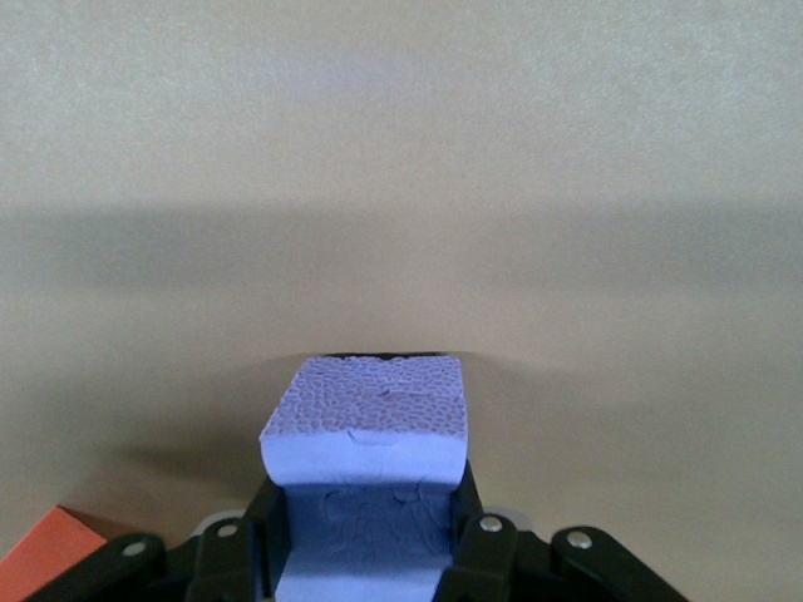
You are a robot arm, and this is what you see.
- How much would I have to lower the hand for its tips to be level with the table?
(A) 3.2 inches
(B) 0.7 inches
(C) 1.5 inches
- (C) 1.5 inches
